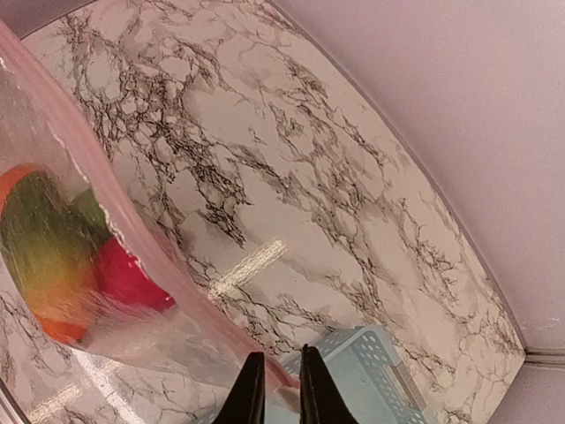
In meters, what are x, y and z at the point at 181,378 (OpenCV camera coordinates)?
(-0.110, 0.198, 0.309)

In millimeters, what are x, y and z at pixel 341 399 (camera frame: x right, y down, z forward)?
(16, 48, 65)

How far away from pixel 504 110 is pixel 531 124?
4.5 centimetres

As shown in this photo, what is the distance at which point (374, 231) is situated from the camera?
423 millimetres

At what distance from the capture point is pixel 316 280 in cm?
38.3

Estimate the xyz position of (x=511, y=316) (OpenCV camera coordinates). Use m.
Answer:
(0.473, 0.214, 0.457)

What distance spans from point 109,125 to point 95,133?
0.86 inches

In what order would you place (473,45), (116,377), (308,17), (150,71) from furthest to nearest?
1. (308,17)
2. (150,71)
3. (473,45)
4. (116,377)

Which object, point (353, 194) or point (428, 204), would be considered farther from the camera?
point (428, 204)

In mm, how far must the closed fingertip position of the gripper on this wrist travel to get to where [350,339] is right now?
222

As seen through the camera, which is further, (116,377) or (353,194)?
(353,194)

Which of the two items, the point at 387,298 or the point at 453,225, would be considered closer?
the point at 387,298

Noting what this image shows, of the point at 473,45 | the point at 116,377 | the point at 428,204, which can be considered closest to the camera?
the point at 116,377

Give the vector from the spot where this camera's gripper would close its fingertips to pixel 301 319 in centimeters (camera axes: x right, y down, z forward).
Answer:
(3.1, 8.5, 27.0)

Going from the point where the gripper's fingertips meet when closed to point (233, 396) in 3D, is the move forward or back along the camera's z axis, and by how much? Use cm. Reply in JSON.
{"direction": "back", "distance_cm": 2.6}

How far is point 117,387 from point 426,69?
0.603 meters

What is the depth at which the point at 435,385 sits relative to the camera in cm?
38.1

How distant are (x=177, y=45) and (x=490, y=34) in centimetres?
46.5

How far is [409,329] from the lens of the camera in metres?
0.395

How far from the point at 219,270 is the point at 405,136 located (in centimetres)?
38.0

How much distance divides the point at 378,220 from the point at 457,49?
0.910 feet

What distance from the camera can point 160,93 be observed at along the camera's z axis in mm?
401

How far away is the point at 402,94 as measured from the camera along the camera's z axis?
1.493 feet

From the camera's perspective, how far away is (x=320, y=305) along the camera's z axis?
37.5 cm

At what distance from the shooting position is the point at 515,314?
1.510 ft

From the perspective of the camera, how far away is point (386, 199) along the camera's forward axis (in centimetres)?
44.4

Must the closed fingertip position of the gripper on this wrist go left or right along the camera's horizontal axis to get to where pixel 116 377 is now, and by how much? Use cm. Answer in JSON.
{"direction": "left", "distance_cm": 18.9}
